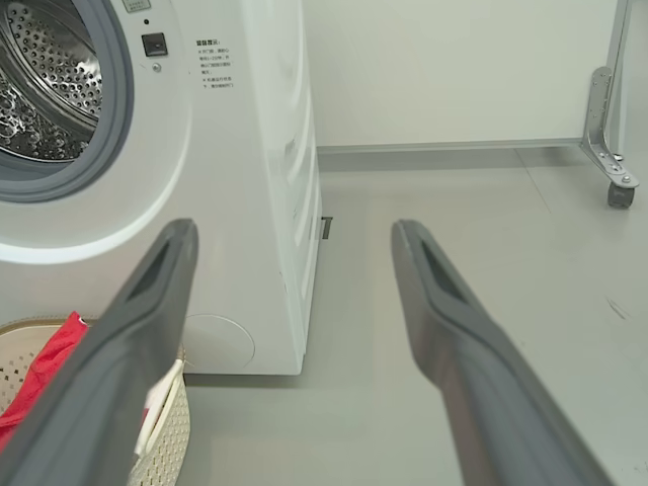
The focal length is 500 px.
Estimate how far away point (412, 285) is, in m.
0.091
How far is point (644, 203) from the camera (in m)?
0.931
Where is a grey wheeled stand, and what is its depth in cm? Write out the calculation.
Pixel: (624, 182)
Opposite edges: (591, 83), (619, 207)
Size in pixels = √((619 - 591)² + (207 - 83)²) = 127 px
Physical size ≈ 25.1 cm
Distance = focal length × physical size / size in pixels = 500 × 25.1 / 127 = 98.8 cm
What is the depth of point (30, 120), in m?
0.719
